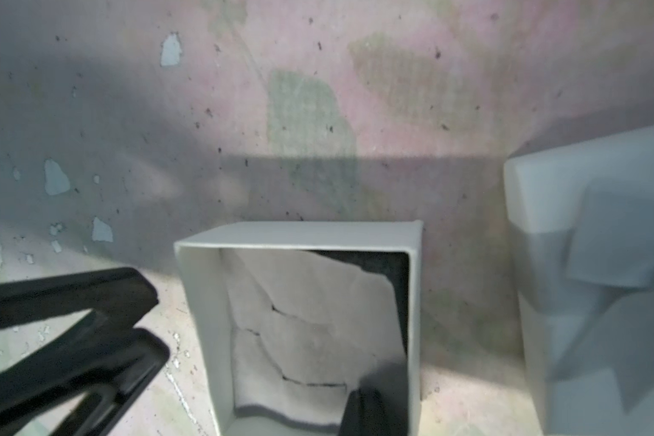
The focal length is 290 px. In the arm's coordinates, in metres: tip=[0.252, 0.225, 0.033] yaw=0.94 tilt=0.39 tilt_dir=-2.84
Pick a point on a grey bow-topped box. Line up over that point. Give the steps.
Grey bow-topped box: at (630, 305)
Spot straight below the gripper: (377, 358)
Error right in the image ≈ 0.066 m
Error up in the image ≈ 0.042 m
Image right, in the arm's axes = (cos(yaw), sin(yaw)) = (cos(0.94), sin(0.94)) = (0.590, 0.808)
Image up, in the arm's axes = (-sin(yaw), cos(yaw)) = (-0.808, 0.590)
Move = error right × image right + error up × image up = 0.066 × (0.590, 0.808) + 0.042 × (-0.808, 0.590) = (0.005, 0.078) m
New position = tip + move = (0.252, 0.225) + (0.005, 0.078) = (0.257, 0.303) m
Length of the move = √(0.005² + 0.078²) = 0.078 m
Lined up already (within 0.02 m)? 0.078 ≥ 0.02, so no
